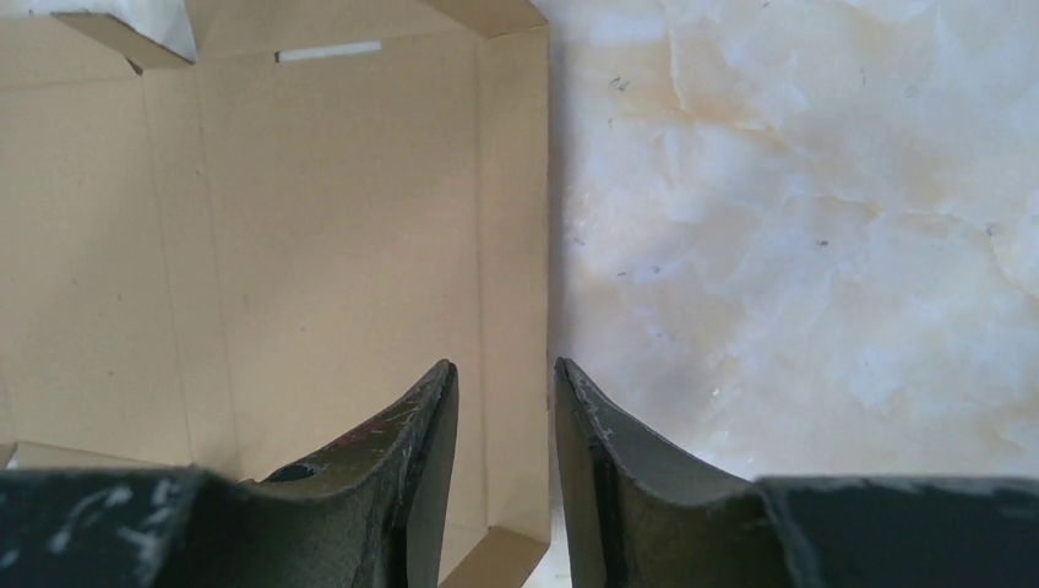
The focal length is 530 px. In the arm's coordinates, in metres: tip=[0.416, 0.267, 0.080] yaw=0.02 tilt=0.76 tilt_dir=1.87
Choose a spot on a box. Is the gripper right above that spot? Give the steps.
Box: at (276, 170)
Going straight down, the gripper lands at: (547, 329)
Offset right in the picture ~ -0.120 m
Offset up in the picture ~ 0.063 m
Picture right, in the arm's axes = (cos(yaw), sin(yaw)) = (cos(0.02), sin(0.02)) = (1.000, 0.020)
Picture up, in the arm's axes = (-sin(yaw), cos(yaw)) = (-0.020, 1.000)
Move = offset right * picture right + offset up * picture up = -0.120 * (1.000, 0.020) + 0.063 * (-0.020, 1.000) = (-0.121, 0.061) m
Goal = tip + move = (0.416, 0.267) + (-0.121, 0.061) = (0.295, 0.328) m
Length of the move = sqrt((-0.121)**2 + 0.061**2) = 0.136 m
Lined up (within 0.02 m)? 0.136 >= 0.02, so no
